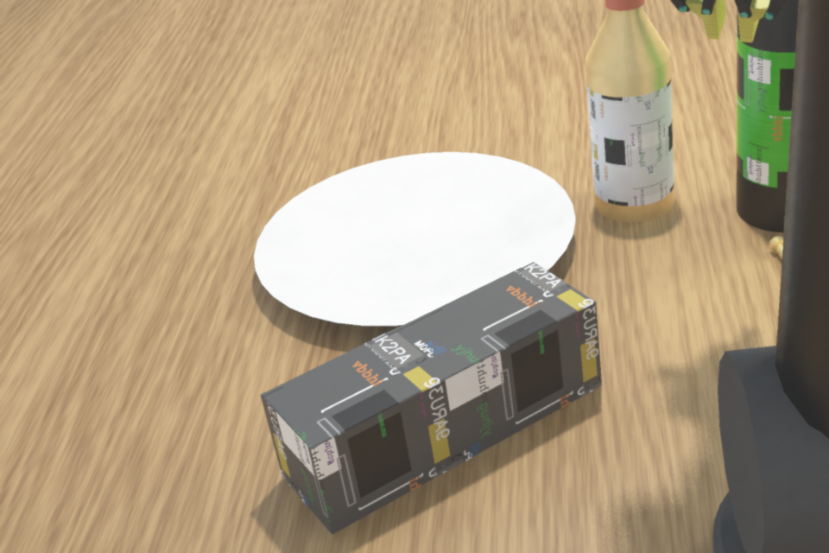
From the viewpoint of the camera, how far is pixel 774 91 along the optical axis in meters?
0.88

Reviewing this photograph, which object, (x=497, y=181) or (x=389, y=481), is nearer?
(x=389, y=481)

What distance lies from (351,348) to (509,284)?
0.482 ft

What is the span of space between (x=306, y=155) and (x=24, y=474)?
451mm

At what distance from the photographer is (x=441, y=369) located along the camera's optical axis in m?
0.75

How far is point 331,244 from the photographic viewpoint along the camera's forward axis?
3.338 ft

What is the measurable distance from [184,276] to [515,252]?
277mm

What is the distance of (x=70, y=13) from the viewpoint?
1.61 metres

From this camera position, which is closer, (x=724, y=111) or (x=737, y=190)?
(x=737, y=190)

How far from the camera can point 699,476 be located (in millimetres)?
739

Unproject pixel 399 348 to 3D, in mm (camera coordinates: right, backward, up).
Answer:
(-10, -771, -45)

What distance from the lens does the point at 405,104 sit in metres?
1.23

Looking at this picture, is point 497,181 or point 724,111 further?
point 724,111

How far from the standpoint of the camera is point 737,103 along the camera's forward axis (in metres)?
0.92

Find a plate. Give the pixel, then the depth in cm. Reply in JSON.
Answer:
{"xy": [410, 236], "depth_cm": 101.1}

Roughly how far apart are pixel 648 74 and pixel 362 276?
27.0cm

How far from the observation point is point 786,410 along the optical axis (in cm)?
56.4

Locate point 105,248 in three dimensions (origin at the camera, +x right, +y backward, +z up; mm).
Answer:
(-271, -1075, 25)
